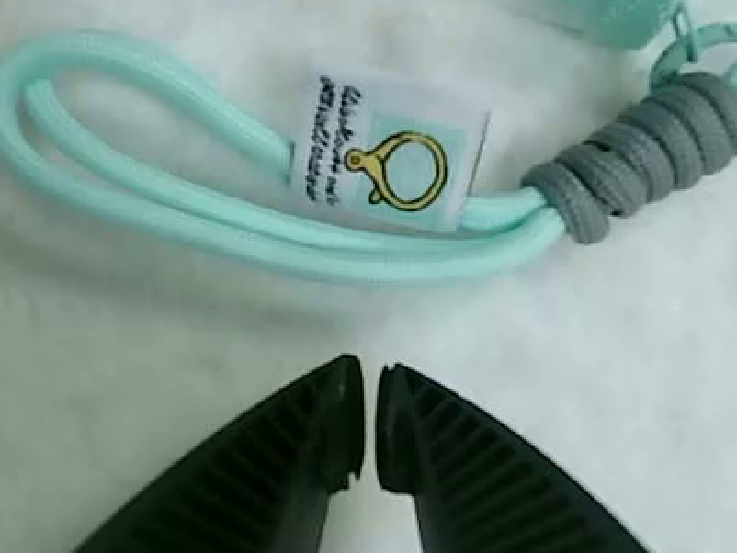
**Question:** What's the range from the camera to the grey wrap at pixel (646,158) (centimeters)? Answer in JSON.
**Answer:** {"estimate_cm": 13.9}

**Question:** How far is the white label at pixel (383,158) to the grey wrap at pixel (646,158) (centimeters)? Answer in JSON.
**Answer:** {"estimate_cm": 4.5}

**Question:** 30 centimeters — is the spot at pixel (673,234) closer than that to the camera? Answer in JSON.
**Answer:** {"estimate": true}

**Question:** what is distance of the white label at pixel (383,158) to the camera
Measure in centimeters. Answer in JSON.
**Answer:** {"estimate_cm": 14.4}

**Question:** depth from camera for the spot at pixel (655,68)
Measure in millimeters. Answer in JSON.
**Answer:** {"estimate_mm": 151}

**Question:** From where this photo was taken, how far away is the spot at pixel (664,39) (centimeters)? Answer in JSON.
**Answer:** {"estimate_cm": 15.6}

